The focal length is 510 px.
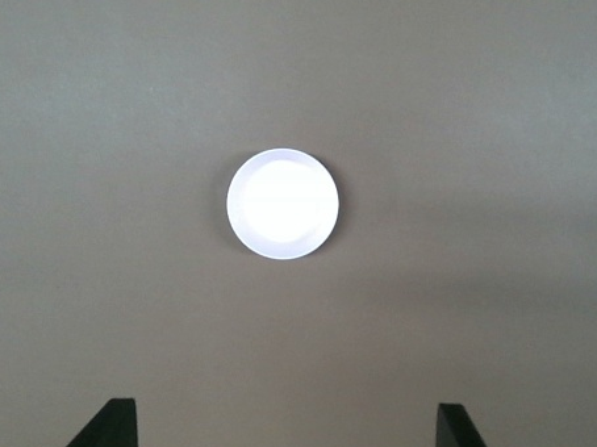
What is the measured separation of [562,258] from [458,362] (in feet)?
0.58

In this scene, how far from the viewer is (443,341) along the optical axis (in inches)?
23.83

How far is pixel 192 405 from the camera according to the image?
0.62m

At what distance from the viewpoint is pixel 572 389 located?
1.996ft

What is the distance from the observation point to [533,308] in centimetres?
59.9

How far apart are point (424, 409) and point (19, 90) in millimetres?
600

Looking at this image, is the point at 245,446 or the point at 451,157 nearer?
the point at 451,157

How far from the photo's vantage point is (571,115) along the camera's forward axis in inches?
22.52

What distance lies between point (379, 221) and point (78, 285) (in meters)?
0.36

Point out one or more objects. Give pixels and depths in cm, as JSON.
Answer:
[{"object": "pink bowl", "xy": [283, 203], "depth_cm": 58.7}]

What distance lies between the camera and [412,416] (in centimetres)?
61.7

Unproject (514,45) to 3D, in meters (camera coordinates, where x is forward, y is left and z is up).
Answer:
(0.565, -0.242, 0.200)

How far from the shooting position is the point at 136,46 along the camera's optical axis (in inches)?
22.52

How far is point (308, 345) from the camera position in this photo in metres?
0.61

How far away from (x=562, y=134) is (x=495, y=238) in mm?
141

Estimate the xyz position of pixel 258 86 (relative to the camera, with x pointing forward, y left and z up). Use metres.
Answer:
(0.576, 0.044, 0.153)
